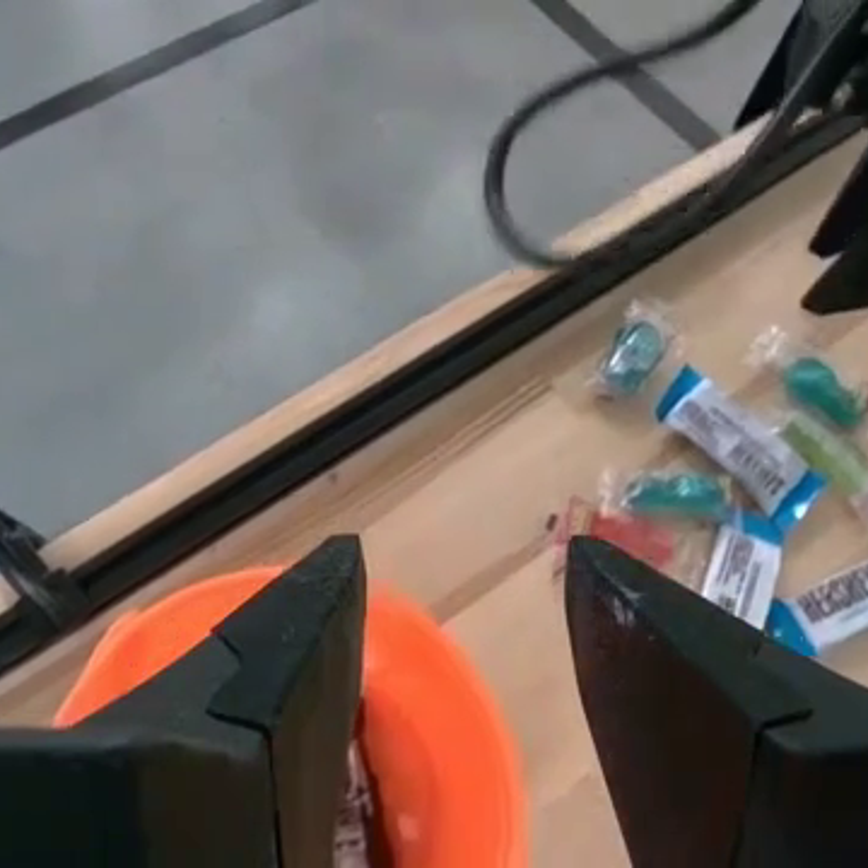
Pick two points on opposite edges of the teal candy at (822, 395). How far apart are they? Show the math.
Actual size ≈ 4.7 cm
Endpoints: (790, 364), (855, 428)
Apparent size = √((855 - 790)² + (428 - 364)²) = 91 px
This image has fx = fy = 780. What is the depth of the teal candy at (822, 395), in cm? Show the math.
Distance from the camera = focal length × actual size / apparent size = 780 × 4.7 / 91 = 40.3 cm
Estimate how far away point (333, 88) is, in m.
1.679
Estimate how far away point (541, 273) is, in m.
0.438
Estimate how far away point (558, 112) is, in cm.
164.8
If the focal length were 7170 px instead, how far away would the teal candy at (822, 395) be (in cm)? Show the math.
Distance from the camera = focal length × actual size / apparent size = 7170 × 4.7 / 91 = 370.3 cm
